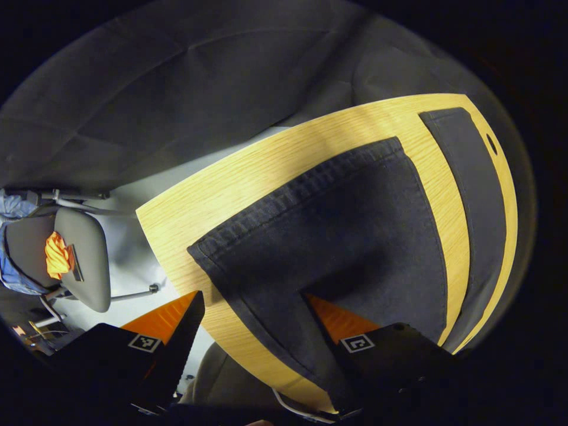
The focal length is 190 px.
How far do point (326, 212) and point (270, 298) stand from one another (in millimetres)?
83

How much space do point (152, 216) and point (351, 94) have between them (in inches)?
34.56

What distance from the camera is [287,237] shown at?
0.13 m

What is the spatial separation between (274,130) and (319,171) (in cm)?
91.8

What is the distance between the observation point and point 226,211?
136mm

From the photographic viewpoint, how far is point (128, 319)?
0.89 metres

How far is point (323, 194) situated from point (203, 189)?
90 millimetres

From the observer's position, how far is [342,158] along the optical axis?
0.13 meters

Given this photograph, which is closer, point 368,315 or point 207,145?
point 368,315

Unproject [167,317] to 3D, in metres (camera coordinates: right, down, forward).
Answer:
(-0.067, 0.073, 0.082)

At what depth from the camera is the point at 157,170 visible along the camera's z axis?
89.4 centimetres

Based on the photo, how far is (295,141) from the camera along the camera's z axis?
141mm

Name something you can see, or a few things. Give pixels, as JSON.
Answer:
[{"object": "grey office chair", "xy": [78, 260]}]

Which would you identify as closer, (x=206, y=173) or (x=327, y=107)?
(x=206, y=173)

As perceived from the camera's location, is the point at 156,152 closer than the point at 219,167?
No

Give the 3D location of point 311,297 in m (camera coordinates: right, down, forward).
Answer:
(0.023, 0.071, 0.129)

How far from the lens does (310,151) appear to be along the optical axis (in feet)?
0.46

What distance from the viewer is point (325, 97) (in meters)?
0.69
